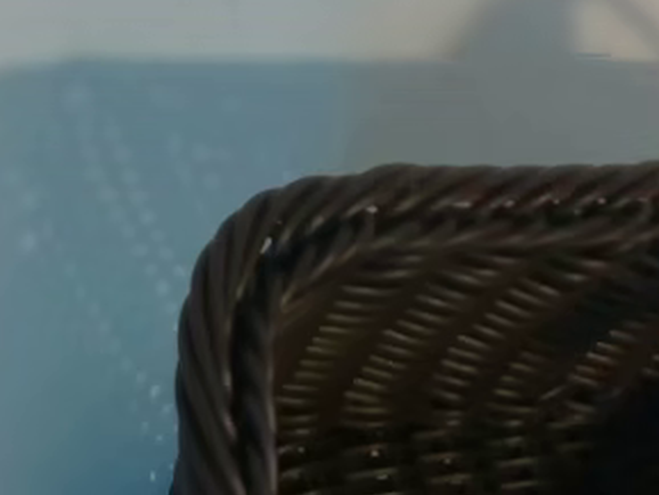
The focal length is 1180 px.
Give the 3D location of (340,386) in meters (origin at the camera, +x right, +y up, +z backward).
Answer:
(0.001, -0.018, -0.151)

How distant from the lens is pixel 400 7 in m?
0.185

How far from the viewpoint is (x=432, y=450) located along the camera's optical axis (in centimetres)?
16.2

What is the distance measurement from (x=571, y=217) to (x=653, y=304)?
27mm

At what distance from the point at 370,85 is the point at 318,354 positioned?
52 millimetres

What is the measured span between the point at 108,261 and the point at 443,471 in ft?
0.176

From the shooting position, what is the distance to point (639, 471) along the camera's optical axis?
0.174 m

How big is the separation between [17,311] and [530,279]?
0.062m

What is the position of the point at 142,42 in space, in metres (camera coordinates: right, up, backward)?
(-0.026, 0.028, -0.162)

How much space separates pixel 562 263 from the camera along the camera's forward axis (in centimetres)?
14.1

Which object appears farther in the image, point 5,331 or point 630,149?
point 630,149

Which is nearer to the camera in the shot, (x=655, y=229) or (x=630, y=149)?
(x=655, y=229)

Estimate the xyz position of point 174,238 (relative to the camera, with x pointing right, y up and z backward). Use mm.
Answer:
(-21, 1, -157)

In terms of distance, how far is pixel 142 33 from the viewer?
6.39 inches

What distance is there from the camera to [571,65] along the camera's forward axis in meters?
0.199

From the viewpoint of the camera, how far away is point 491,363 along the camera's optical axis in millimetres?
156

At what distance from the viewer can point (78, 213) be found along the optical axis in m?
0.151

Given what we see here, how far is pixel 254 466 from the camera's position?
0.114 m

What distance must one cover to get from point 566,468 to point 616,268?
3.7cm
